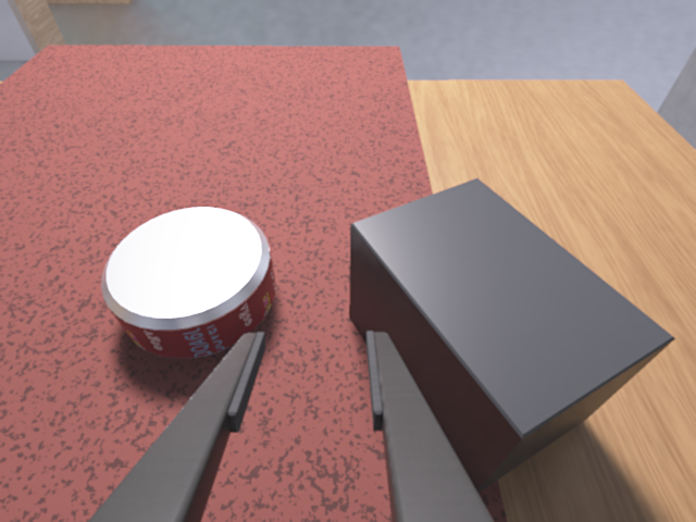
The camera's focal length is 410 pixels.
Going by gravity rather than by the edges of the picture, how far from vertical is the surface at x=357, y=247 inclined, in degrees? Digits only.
0
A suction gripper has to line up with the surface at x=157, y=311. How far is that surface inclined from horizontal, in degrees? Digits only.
1
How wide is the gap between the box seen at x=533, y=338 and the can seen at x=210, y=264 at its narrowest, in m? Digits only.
0.044
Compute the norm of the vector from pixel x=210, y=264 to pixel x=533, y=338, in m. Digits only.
0.153
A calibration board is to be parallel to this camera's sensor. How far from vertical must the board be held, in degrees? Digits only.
48
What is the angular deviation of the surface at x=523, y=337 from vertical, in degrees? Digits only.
90
